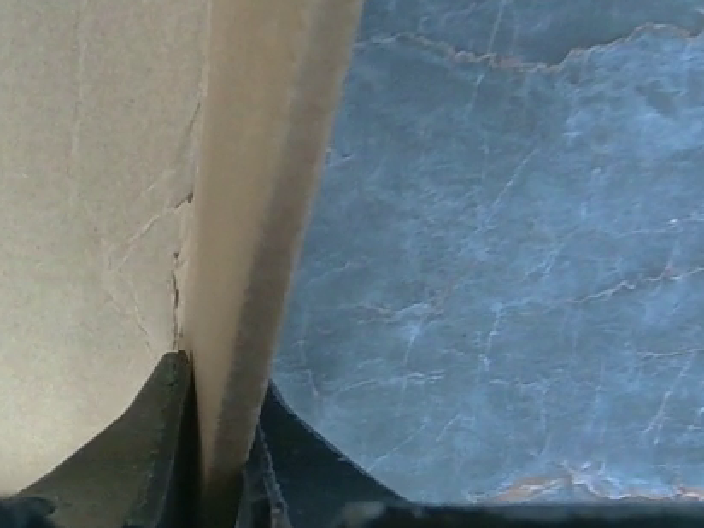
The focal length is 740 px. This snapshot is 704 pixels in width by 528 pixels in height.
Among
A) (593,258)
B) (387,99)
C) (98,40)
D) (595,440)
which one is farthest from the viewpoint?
(595,440)

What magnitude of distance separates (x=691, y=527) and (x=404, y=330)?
0.148 meters

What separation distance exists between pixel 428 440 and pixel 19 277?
0.366 ft

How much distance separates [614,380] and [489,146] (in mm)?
75

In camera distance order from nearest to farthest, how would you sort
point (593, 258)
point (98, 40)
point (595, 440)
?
point (98, 40)
point (593, 258)
point (595, 440)

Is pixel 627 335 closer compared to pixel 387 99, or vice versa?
pixel 387 99

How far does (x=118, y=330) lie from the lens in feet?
0.538

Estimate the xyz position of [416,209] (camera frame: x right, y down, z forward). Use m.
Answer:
(0.014, -0.012, 0.172)

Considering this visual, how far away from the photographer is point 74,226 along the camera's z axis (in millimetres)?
152

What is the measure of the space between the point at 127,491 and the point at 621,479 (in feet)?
0.578

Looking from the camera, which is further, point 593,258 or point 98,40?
point 593,258

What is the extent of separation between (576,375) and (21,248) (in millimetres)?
141

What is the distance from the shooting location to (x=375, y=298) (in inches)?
7.04

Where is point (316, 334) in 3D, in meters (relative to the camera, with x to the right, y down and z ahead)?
(-0.009, 0.017, 0.179)

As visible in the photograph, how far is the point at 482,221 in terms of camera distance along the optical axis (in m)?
0.177

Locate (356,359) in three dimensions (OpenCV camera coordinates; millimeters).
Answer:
(0, 24, 184)

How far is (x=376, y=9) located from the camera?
6.03 inches

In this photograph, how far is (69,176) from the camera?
0.485ft

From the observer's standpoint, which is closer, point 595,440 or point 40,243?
point 40,243

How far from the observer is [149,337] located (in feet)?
0.545

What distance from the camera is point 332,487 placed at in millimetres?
82

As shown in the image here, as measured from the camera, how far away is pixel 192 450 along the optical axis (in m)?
0.107

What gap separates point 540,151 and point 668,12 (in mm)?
37
